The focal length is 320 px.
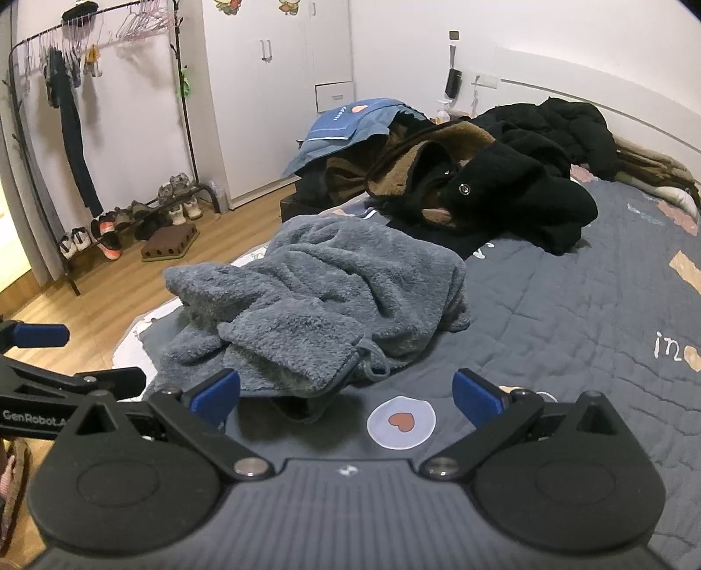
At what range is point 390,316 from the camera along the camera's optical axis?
14.07 inches

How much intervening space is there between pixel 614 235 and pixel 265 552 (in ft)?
3.10

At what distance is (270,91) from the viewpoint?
5.444 feet

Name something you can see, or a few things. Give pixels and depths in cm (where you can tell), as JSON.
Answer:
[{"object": "clothes rail", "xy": [36, 35]}, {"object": "bedspread", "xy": [570, 329], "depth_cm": 39.7}]

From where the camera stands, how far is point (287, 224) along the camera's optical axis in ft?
1.78

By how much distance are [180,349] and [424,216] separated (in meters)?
0.48

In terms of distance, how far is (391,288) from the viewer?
1.181ft

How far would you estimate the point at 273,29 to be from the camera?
142.3cm

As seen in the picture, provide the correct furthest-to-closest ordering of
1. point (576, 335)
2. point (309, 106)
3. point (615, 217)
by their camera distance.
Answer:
point (309, 106), point (615, 217), point (576, 335)

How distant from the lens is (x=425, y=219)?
60.4 centimetres

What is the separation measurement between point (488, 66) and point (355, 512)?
82.78 inches

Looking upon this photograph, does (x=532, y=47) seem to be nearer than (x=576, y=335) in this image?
No

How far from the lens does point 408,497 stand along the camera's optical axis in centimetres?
4.9

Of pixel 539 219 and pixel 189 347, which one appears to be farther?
pixel 539 219

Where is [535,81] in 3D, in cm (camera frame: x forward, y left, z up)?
(125.1, -100.9, 113.5)

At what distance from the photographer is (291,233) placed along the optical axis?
49.1 cm

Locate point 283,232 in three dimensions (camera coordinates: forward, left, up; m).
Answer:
(0.512, 0.104, 0.097)

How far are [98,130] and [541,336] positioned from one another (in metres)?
2.26
